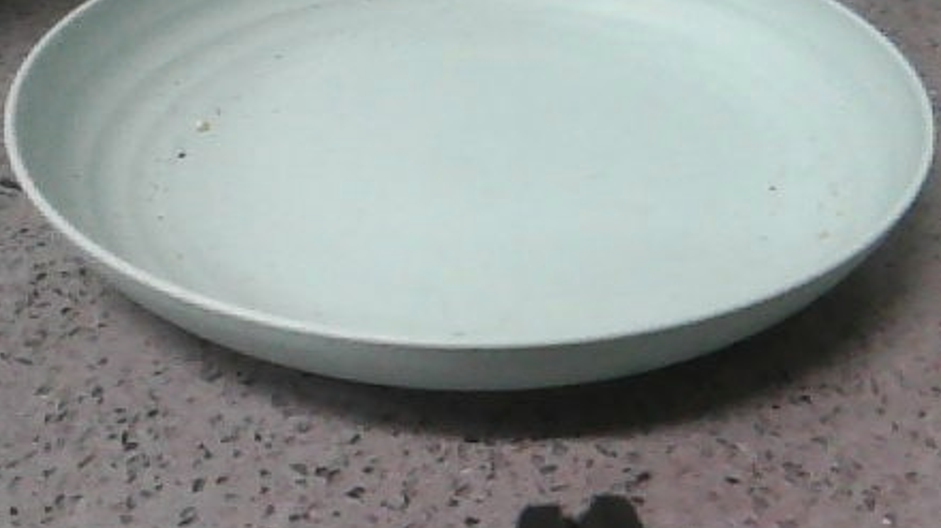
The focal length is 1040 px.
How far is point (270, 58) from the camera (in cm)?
28.8
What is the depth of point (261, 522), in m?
0.171
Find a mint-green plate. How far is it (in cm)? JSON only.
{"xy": [469, 127], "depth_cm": 27.0}
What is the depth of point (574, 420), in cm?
19.4
